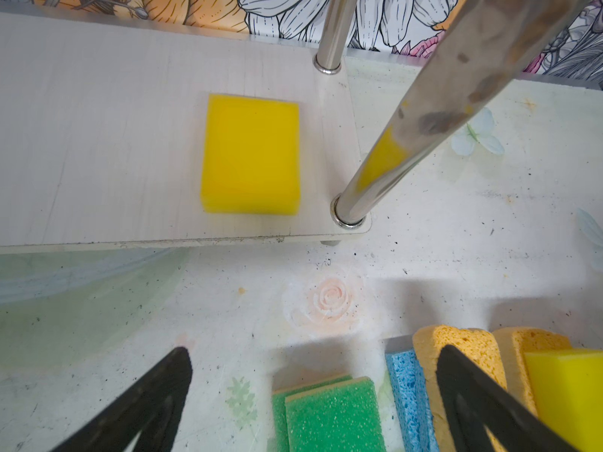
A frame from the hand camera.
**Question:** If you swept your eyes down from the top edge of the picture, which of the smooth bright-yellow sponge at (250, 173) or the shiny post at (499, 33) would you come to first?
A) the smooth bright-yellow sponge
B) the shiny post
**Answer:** B)

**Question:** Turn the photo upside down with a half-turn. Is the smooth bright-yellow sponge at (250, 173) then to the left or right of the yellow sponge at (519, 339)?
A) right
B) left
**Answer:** A)

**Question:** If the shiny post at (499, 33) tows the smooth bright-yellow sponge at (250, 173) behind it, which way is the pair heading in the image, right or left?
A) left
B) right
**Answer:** B)

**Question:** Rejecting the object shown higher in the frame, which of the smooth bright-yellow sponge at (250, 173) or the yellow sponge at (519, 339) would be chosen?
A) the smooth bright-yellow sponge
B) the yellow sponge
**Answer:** B)

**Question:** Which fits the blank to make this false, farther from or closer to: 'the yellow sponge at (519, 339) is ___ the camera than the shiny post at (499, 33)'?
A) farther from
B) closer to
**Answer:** B)

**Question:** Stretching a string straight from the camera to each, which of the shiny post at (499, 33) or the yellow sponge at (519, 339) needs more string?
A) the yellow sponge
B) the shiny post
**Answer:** A)

